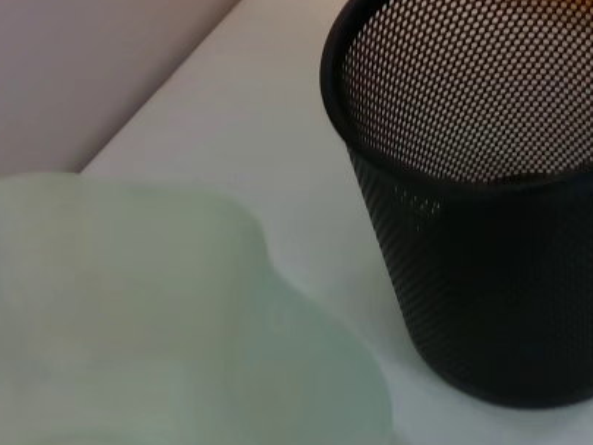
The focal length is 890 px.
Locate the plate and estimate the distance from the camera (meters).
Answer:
(107, 374), 0.286 meters

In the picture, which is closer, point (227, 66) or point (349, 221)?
point (349, 221)

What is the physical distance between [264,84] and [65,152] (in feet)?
0.268

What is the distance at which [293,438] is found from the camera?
0.808 ft

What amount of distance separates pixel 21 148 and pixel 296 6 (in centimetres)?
12.7

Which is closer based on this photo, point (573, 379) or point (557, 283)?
point (557, 283)

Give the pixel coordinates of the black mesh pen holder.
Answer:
(517, 199)

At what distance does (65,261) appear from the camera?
0.927ft

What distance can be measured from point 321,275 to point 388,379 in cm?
4.6

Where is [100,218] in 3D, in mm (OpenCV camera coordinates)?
(-60, -1, 279)

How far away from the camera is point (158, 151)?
35.3cm

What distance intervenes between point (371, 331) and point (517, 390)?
54mm

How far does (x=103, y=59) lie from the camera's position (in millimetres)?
353

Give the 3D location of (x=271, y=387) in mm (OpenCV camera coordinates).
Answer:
(-7, 46, 251)

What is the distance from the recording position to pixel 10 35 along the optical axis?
0.320 m

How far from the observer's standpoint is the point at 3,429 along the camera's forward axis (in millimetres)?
289

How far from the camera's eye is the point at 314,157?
0.330 m

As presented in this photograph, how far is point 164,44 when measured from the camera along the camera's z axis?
1.226ft

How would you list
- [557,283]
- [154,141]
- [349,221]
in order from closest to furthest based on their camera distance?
[557,283] → [349,221] → [154,141]
